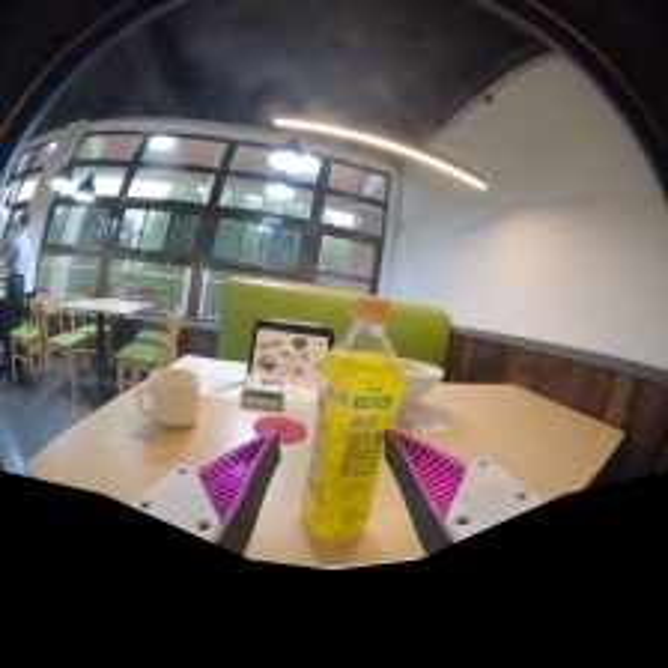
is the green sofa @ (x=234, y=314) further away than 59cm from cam Yep.
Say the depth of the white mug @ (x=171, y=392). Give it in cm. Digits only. 31
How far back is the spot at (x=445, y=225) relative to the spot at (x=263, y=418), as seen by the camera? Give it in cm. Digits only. 139
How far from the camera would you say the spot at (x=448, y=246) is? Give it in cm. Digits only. 177
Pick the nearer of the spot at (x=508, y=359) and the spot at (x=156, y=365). spot at (x=508, y=359)
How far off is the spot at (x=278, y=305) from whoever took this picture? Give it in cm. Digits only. 128
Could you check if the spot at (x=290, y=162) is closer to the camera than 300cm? Yep.
